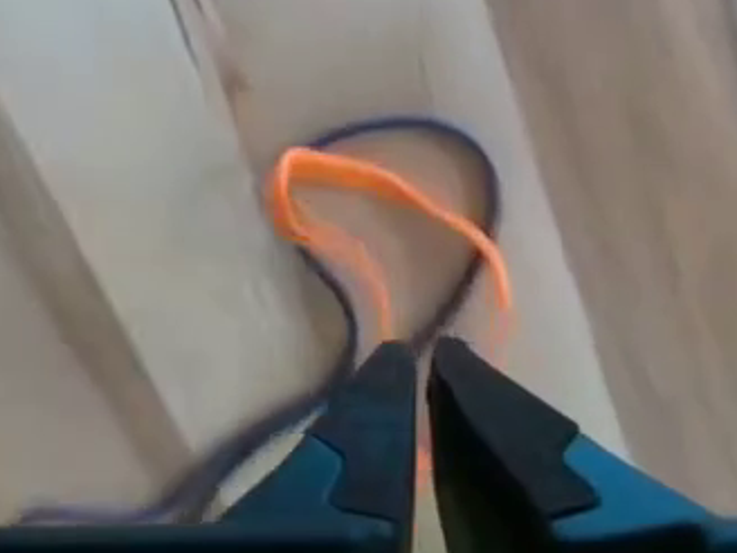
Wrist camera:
[request] Checking: how far is point [187, 201] from my camera right now?
[reply] 5 inches
[request] What's the depth to point [466, 147]?
[reply] 5 inches
[request] Estimate the depth separation of point [666, 338] relative to point [86, 536].
[reply] 5 inches
